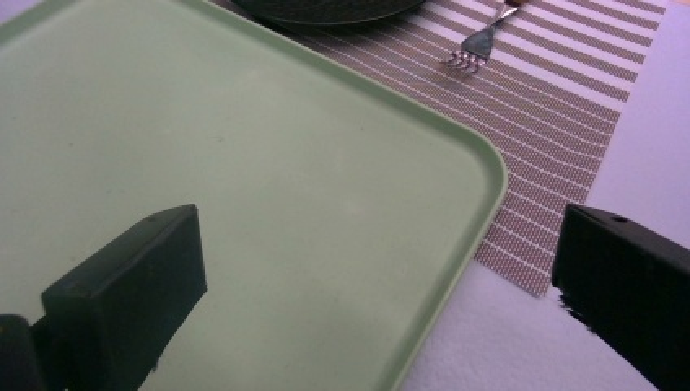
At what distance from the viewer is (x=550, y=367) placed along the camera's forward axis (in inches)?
6.62

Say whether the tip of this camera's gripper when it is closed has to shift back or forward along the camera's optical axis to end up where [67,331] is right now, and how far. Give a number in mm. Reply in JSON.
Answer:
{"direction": "back", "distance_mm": 58}

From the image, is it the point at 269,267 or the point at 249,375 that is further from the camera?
the point at 269,267

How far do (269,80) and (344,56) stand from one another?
0.06m

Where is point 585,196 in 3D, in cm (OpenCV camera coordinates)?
(14.3, 0.1, 20.8)

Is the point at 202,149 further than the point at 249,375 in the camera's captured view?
Yes

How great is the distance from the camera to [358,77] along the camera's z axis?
239 millimetres

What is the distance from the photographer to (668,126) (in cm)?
23.3

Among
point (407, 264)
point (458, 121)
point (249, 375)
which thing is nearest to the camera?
point (249, 375)

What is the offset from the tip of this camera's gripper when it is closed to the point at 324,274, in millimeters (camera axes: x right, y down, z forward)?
(-19, 36, 75)

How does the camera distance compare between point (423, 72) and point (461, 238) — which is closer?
point (461, 238)

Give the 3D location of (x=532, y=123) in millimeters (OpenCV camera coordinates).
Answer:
(127, -48, 236)

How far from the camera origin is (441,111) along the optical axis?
0.24m

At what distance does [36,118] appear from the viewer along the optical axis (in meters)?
0.24

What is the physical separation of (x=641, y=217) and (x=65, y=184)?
34.5 cm

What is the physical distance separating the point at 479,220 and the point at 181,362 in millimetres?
169

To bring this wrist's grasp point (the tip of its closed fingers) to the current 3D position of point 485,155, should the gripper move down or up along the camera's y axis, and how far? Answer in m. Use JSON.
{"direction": "up", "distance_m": 0.030}

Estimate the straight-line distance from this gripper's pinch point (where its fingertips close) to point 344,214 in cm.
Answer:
9.2

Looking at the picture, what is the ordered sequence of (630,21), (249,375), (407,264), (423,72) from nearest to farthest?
(249,375) < (407,264) < (423,72) < (630,21)

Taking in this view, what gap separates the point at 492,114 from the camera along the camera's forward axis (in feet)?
0.79

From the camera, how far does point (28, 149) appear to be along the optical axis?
0.753 feet

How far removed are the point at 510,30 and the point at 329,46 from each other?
14.4 centimetres

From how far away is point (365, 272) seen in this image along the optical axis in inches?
7.40

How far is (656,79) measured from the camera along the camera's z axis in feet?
0.83

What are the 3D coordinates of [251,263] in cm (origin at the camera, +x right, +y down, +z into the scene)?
(-5.0, 3.7, 19.1)

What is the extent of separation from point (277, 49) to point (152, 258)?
0.755 ft

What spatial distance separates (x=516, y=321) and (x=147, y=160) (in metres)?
0.23
